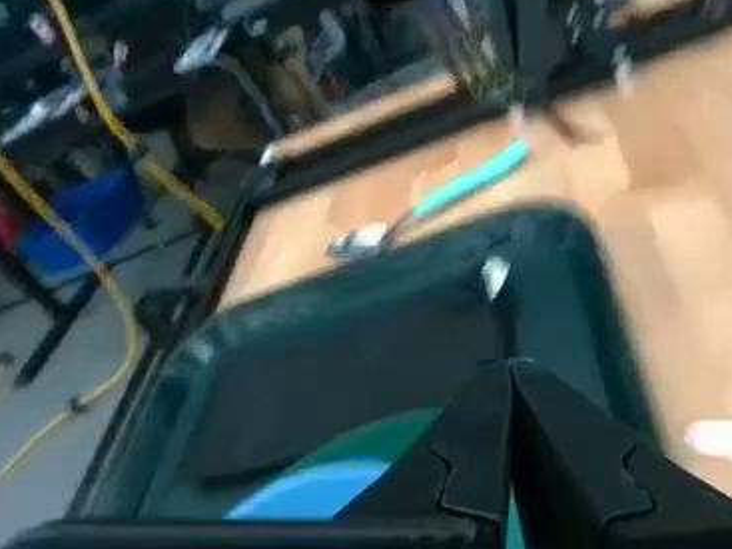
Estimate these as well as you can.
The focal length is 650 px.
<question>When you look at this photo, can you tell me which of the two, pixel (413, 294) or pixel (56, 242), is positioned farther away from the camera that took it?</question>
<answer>pixel (56, 242)</answer>
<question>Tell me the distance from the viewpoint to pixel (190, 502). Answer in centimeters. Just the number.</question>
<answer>42.6</answer>
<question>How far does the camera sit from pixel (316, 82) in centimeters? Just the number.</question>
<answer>230.6</answer>
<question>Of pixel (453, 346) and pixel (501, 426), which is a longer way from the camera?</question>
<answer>pixel (453, 346)</answer>
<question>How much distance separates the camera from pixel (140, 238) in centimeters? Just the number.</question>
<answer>326.1</answer>
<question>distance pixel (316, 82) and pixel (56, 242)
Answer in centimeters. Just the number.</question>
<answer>160.1</answer>
